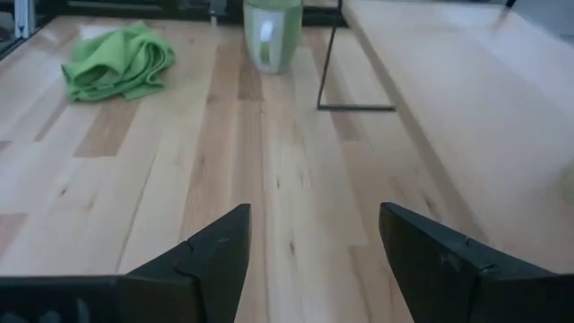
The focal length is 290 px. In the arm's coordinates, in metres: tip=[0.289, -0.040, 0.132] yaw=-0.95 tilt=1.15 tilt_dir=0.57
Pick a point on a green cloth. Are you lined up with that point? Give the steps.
Green cloth: at (120, 58)
Spot straight below the gripper: below the picture
Gap right in the picture ≈ -0.232 m
Gap up in the picture ≈ 0.323 m
Picture right, in the arm's axes = (cos(yaw), sin(yaw)) = (cos(-0.95), sin(-0.95)) = (0.582, -0.813)
Picture up, in the arm's axes = (-sin(yaw), cos(yaw)) = (0.813, 0.582)
Move = gap right × picture right + gap up × picture up = -0.232 × (0.582, -0.813) + 0.323 × (0.813, 0.582) = (0.128, 0.377) m
Goal = tip + move = (0.289, -0.040) + (0.128, 0.377) = (0.417, 0.337) m
Length of the move = √(0.128² + 0.377²) = 0.398 m
Lined up (within 0.02 m)? 0.398 ≥ 0.02, so no
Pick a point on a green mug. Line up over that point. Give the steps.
Green mug: at (273, 16)
Spot straight below the gripper: below the picture
Gap right in the picture ≈ -0.024 m
Gap up in the picture ≈ 0.364 m
Picture right, in the arm's axes = (cos(yaw), sin(yaw)) = (cos(-0.95), sin(-0.95)) = (0.582, -0.813)
Picture up, in the arm's axes = (-sin(yaw), cos(yaw)) = (0.813, 0.582)
Move = gap right × picture right + gap up × picture up = -0.024 × (0.582, -0.813) + 0.364 × (0.813, 0.582) = (0.282, 0.231) m
Goal = tip + move = (0.289, -0.040) + (0.282, 0.231) = (0.571, 0.191) m
Length of the move = √(0.282² + 0.231²) = 0.365 m
Lined up already (within 0.02 m)? 0.365 ≥ 0.02, so no
